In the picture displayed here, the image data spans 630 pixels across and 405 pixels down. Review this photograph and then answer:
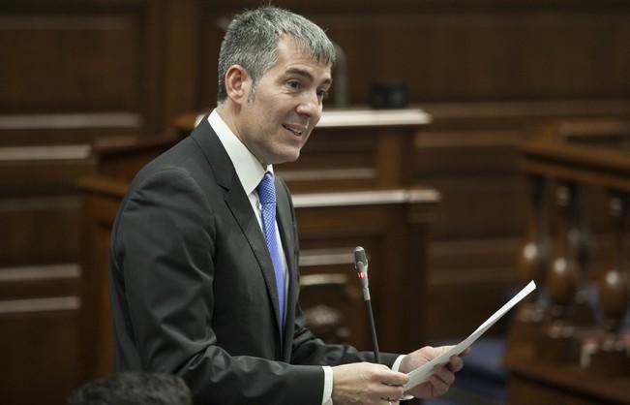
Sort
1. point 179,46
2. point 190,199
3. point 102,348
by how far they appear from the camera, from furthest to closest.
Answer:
1. point 179,46
2. point 102,348
3. point 190,199

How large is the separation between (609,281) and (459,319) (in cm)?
380

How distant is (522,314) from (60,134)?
2.52 metres

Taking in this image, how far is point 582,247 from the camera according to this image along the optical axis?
10.8m

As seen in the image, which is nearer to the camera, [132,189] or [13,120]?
[132,189]

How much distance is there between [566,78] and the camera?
47.8ft

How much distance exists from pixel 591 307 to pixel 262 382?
6.06 m

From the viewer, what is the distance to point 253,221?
17.5 feet

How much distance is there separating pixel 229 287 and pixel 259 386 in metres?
0.25

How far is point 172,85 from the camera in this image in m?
12.6

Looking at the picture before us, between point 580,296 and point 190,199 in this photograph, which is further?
point 580,296

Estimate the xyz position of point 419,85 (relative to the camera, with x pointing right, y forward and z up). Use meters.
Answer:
(0.58, 13.90, 0.65)

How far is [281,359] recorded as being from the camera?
5496 mm

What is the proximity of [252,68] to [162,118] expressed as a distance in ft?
24.0

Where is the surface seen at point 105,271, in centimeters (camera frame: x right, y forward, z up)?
(-74, 875, -24)

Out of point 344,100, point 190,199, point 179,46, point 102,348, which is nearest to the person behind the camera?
point 190,199

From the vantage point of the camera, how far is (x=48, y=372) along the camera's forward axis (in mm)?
12164

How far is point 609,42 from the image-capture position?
14.7m

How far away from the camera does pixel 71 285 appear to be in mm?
12180

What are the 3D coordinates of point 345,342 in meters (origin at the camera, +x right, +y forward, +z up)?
(0.11, 9.29, -0.52)

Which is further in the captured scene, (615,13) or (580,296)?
(615,13)

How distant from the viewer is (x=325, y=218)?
31.1 feet

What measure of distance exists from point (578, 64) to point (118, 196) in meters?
6.45
